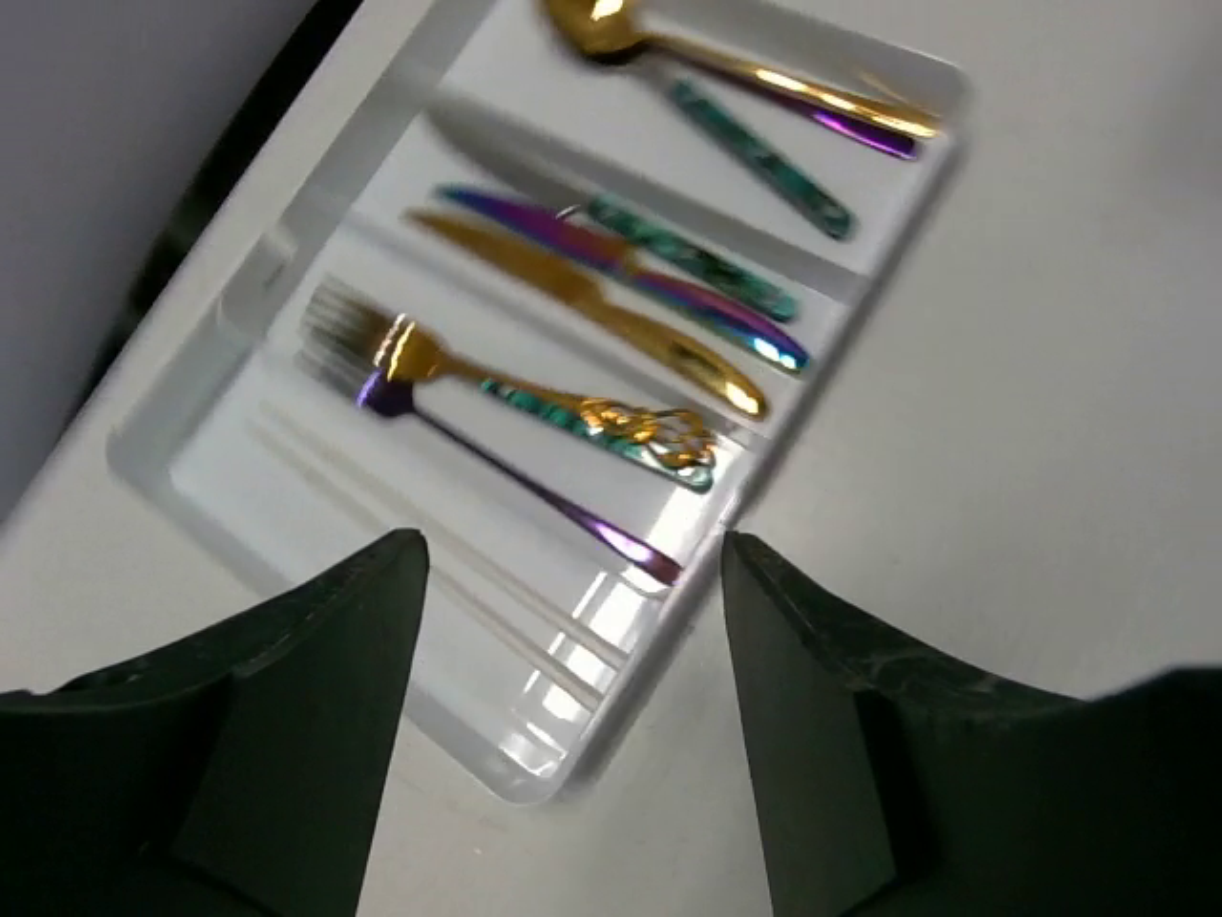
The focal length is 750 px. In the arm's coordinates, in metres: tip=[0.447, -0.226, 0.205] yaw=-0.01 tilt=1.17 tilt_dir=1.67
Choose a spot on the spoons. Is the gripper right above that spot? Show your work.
Spoons: at (745, 86)
Spot straight below the gripper: (692, 618)
Gap right in the image: about 0.036 m
Gap up in the image: about 0.259 m
Image right, in the arm's axes = (cos(yaw), sin(yaw)) = (cos(-0.01), sin(-0.01)) = (1.000, -0.010)
Image up, in the arm's axes = (-sin(yaw), cos(yaw)) = (0.010, 1.000)
Move = gap right * image right + gap up * image up = 0.036 * (1.000, -0.010) + 0.259 * (0.010, 1.000) = (0.039, 0.259) m
New position = tip + move = (0.447, -0.226) + (0.039, 0.259) = (0.486, 0.033) m
Distance to move = sqrt(0.039^2 + 0.259^2) = 0.262 m
Lined up (within 0.02 m)? 0.262 >= 0.02, so no
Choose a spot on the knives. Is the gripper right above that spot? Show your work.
Knives: at (592, 287)
Spot straight below the gripper: (692, 618)
Gap right in the image: about -0.042 m
Gap up in the image: about 0.158 m
Image right, in the arm's axes = (cos(yaw), sin(yaw)) = (cos(-0.01), sin(-0.01)) = (1.000, -0.010)
Image up, in the arm's axes = (-sin(yaw), cos(yaw)) = (0.010, 1.000)
Move = gap right * image right + gap up * image up = -0.042 * (1.000, -0.010) + 0.158 * (0.010, 1.000) = (-0.040, 0.158) m
New position = tip + move = (0.447, -0.226) + (-0.040, 0.158) = (0.407, -0.068) m
Distance to move = sqrt((-0.040)^2 + 0.158^2) = 0.163 m
Lined up (within 0.02 m)? 0.163 >= 0.02, so no
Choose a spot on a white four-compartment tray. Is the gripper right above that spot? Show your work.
White four-compartment tray: at (512, 768)
Spot straight below the gripper: (692, 618)
Gap right in the image: about -0.082 m
Gap up in the image: about -0.064 m
Image right, in the arm's axes = (cos(yaw), sin(yaw)) = (cos(-0.01), sin(-0.01)) = (1.000, -0.010)
Image up, in the arm's axes = (-sin(yaw), cos(yaw)) = (0.010, 1.000)
Move = gap right * image right + gap up * image up = -0.082 * (1.000, -0.010) + (-0.064) * (0.010, 1.000) = (-0.083, -0.063) m
New position = tip + move = (0.447, -0.226) + (-0.083, -0.063) = (0.364, -0.289) m
Distance to move = sqrt((-0.083)^2 + (-0.063)^2) = 0.104 m
Lined up (within 0.02 m)? 0.104 >= 0.02, so no
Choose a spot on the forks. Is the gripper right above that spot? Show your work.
Forks: at (516, 392)
Spot straight below the gripper: (692, 618)
Gap right in the image: about -0.079 m
Gap up in the image: about 0.106 m
Image right, in the arm's axes = (cos(yaw), sin(yaw)) = (cos(-0.01), sin(-0.01)) = (1.000, -0.010)
Image up, in the arm's axes = (-sin(yaw), cos(yaw)) = (0.010, 1.000)
Move = gap right * image right + gap up * image up = -0.079 * (1.000, -0.010) + 0.106 * (0.010, 1.000) = (-0.078, 0.107) m
New position = tip + move = (0.447, -0.226) + (-0.078, 0.107) = (0.369, -0.119) m
Distance to move = sqrt((-0.078)^2 + 0.107^2) = 0.132 m
Lined up (within 0.02 m)? 0.132 >= 0.02, so no
